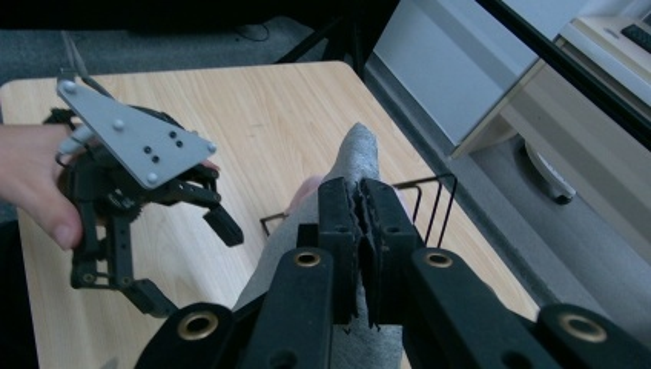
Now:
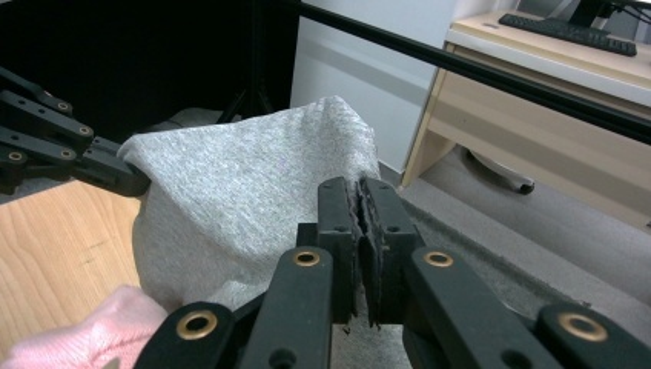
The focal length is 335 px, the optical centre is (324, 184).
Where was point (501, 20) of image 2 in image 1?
[624, 30]
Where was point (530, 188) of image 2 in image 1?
[567, 200]
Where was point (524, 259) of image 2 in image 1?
[535, 257]
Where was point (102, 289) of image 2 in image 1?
[263, 160]
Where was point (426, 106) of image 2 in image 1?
[507, 92]
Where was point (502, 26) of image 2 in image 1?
[623, 38]
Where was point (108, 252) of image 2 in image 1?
[265, 134]
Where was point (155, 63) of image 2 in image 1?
out of view
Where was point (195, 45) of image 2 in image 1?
out of view
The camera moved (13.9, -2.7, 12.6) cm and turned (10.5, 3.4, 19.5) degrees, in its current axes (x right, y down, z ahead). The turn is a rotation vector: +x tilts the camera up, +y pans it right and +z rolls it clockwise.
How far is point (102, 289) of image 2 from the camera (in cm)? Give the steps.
Same point in image 1: (263, 160)
Lens distortion: small
Without the rotation = (263, 160) rotated by (-10.5, -3.4, -19.5) degrees = (248, 246)
Disparity in x = 248 - 102 = 146 px
Pixels from centre = 248 - 324 = -76 px
Depth = (focal length * move right - pixels from centre * move ahead) / disparity = (335 * 13.9 - (-76) * 12.6) / 146 = (4656.5 - (-957.6)) / 146 = 5614.1 / 146 = 38.5 cm
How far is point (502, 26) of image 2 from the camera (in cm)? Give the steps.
Same point in image 1: (623, 38)
Lens distortion: small
Without the rotation = (623, 38) rotated by (-10.5, -3.4, -19.5) degrees = (521, 34)
Disparity in x = 521 - 502 = 19 px
Pixels from centre = 521 - 324 = 197 px
Depth = (focal length * move right - pixels from centre * move ahead) / disparity = (335 * 13.9 - 197 * 12.6) / 19 = (4656.5 - 2482.2) / 19 = 2174.3 / 19 = 114.4 cm
